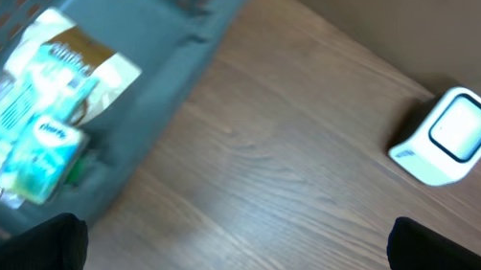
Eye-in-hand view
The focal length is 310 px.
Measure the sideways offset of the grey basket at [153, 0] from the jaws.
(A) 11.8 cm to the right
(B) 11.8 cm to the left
B
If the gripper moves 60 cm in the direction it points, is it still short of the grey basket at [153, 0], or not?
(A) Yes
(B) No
B
